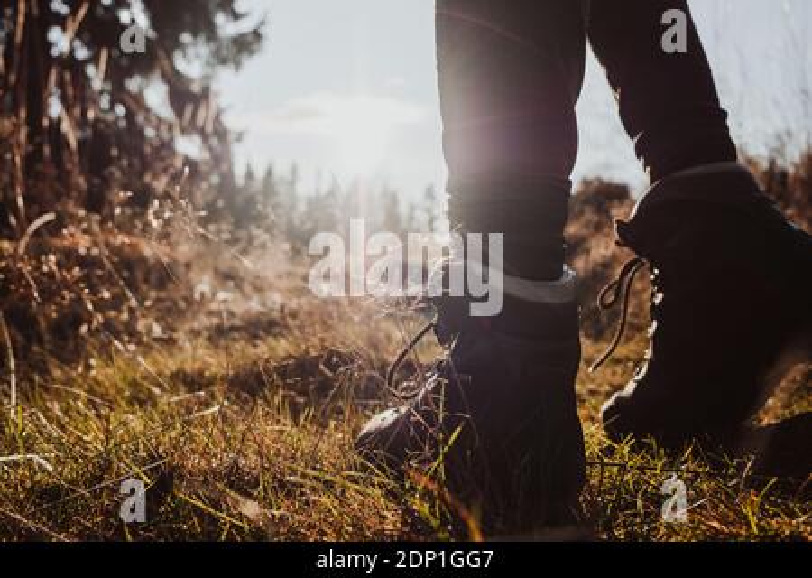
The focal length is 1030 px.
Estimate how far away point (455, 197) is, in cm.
73.3
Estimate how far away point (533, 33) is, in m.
0.71
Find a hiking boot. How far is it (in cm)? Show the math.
Position in the image: (497, 412)
Opposite edges: (480, 522), (518, 300)
Size in the image = √((518 − 480)² + (522 − 300)²) = 225 px
Real size ≈ 15.3 cm
Depth = focal length × real size ÷ size in the image = 1030 × 15.3 ÷ 225 = 70.0 cm
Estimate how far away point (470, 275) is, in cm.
71.3
